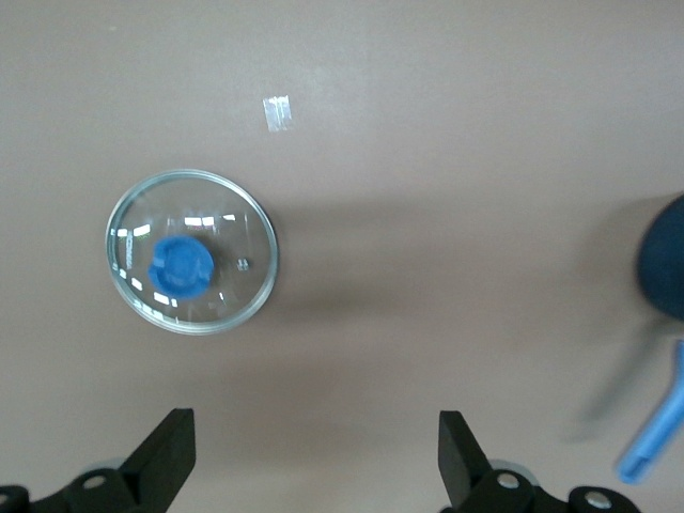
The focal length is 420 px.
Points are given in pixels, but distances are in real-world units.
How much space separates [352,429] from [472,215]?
0.29 meters

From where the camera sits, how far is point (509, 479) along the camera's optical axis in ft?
0.34

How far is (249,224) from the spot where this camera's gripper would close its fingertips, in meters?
0.29

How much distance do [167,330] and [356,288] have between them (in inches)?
8.39

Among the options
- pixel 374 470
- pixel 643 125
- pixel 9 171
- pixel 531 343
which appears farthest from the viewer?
pixel 374 470

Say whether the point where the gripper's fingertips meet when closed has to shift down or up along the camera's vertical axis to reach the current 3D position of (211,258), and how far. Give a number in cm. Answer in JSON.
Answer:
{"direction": "up", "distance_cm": 6.5}

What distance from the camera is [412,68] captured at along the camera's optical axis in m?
0.40

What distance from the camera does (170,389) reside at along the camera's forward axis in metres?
0.47

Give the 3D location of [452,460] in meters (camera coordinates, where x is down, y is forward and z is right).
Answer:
(0.063, 0.130, 0.034)

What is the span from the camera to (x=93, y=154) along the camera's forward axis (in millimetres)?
396

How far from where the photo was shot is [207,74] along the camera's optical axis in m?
0.38

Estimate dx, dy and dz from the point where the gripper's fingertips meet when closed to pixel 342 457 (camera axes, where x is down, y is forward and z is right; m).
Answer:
(0.186, 0.356, 0.007)

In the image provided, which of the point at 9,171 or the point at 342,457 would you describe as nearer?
the point at 9,171

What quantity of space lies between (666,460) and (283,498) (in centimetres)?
51.9

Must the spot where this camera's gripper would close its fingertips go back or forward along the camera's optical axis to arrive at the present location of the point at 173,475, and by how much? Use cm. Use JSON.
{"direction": "back", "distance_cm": 3.4}

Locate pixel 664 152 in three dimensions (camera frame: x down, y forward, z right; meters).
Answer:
(-0.117, 0.440, 0.342)

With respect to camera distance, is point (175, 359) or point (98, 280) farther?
point (175, 359)

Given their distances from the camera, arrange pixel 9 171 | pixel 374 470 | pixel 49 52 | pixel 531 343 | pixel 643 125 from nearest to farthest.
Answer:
pixel 49 52, pixel 9 171, pixel 643 125, pixel 531 343, pixel 374 470

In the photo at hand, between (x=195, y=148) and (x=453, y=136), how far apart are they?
0.843 feet

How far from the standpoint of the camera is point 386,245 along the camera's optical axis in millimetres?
445

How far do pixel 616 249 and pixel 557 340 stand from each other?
124 mm

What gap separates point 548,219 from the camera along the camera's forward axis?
45.1cm

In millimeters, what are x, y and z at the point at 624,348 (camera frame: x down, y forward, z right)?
(108, 507, 345)

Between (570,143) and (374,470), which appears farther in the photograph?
(374,470)

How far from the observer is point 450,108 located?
41.0 centimetres

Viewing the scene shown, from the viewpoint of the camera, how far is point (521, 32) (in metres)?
0.40

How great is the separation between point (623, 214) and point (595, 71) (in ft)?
0.52
